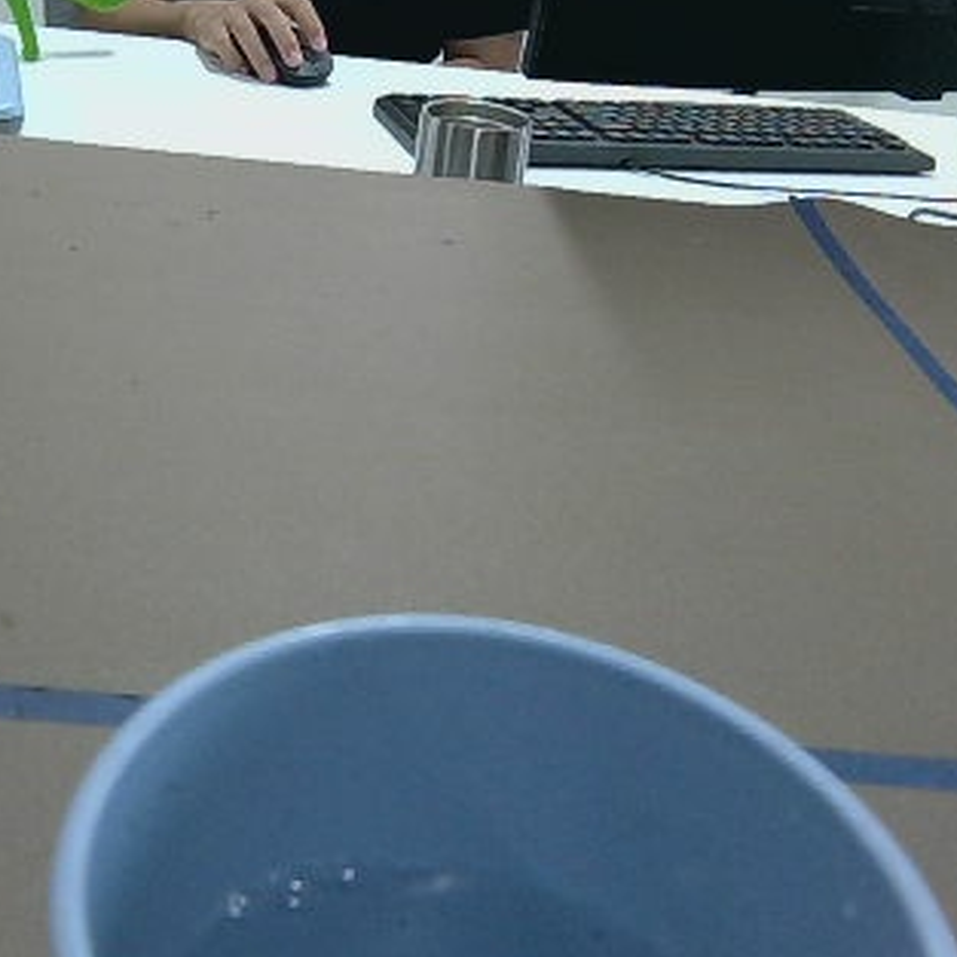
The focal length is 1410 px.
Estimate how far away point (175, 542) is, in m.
0.362
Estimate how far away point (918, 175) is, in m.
1.156
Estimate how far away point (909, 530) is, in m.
0.408
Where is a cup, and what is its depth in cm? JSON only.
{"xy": [447, 811], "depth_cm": 16.3}
